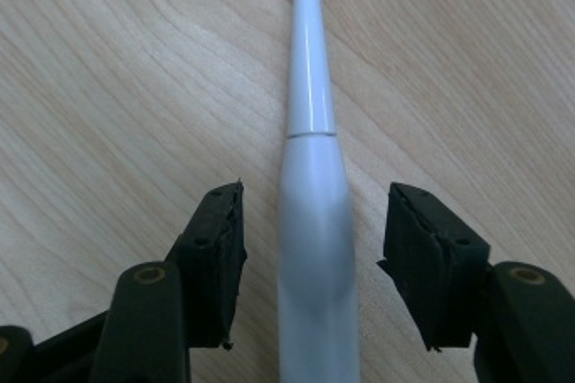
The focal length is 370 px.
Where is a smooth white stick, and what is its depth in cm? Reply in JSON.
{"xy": [318, 346], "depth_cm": 9.1}
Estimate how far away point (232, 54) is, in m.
0.12
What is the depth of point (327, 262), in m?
0.09
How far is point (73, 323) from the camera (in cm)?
11.9
